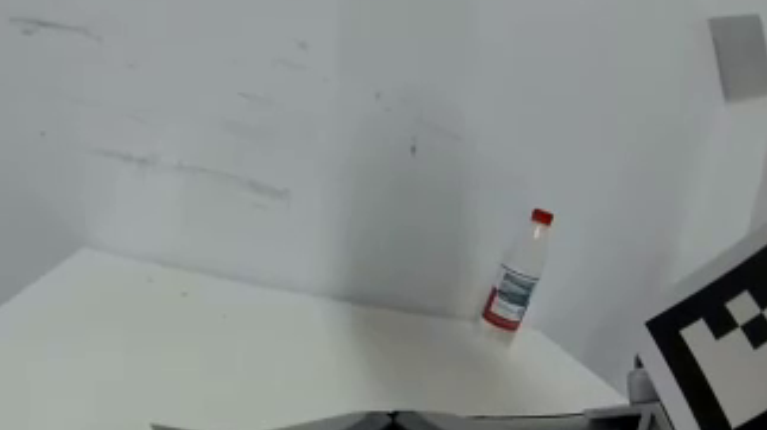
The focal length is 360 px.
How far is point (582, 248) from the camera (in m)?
0.706
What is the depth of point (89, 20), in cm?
37.2
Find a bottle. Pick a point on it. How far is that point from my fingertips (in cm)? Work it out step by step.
Where the fingertips would meet: at (416, 391), depth: about 11.0 cm
Bottle: at (509, 302), depth: about 53.8 cm
Forward = object depth - fingertip depth = 53.8 - 11.0 = 42.8 cm
Right of the fingertips: about 17.6 cm
Down from the fingertips: about 6.6 cm
Total distance = sqrt(forward^2 + right^2 + down^2) = sqrt(42.8^2 + 17.6^2 + 6.6^2) = 46.7 cm
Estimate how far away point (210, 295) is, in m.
0.444
